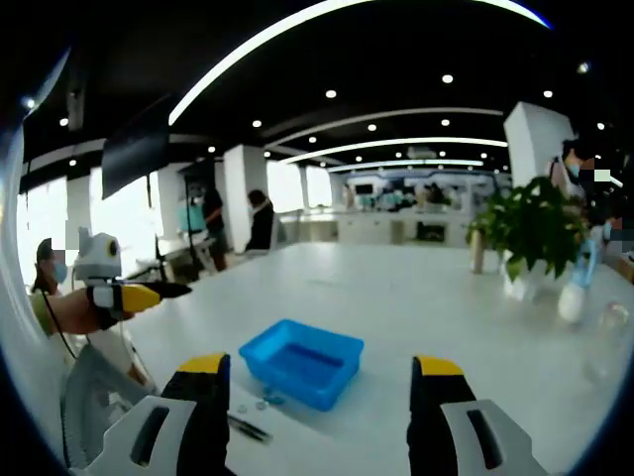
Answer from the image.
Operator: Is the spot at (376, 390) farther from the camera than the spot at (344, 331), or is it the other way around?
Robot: The spot at (344, 331) is deeper.
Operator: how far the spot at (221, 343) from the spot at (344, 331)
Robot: Around 25.0 centimetres, point to point.
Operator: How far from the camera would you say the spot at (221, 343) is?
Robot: Roughly 36.4 centimetres from the viewpoint.
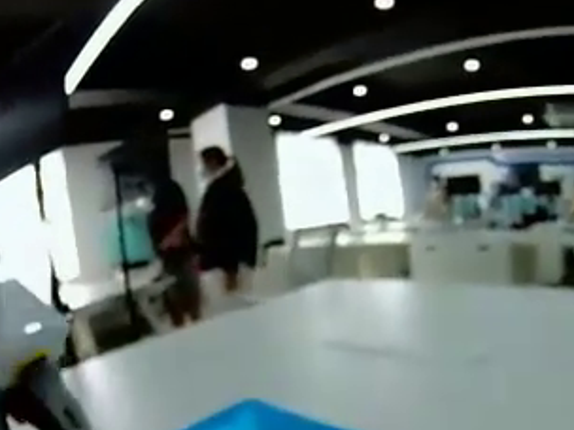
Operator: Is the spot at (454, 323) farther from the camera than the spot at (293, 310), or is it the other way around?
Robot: The spot at (293, 310) is deeper.
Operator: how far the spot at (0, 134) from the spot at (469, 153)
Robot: Around 578.7 centimetres, point to point.
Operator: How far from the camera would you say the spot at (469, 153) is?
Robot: Roughly 550.6 centimetres from the viewpoint.
